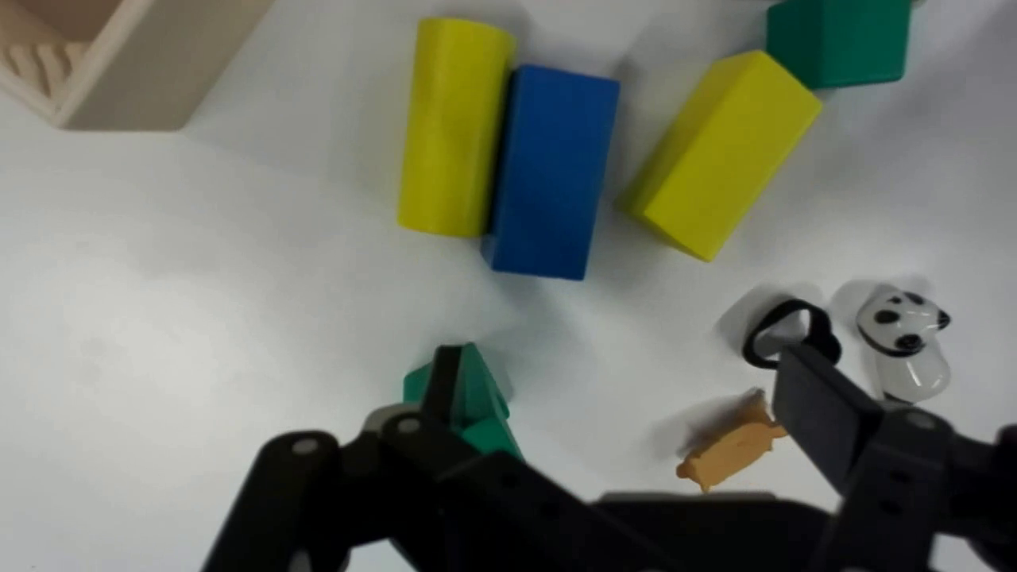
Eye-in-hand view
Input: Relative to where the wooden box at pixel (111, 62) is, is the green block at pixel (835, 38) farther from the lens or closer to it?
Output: Farther.
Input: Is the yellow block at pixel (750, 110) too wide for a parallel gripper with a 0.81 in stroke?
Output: Yes.
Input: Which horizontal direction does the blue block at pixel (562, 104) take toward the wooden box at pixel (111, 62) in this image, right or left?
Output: Left.
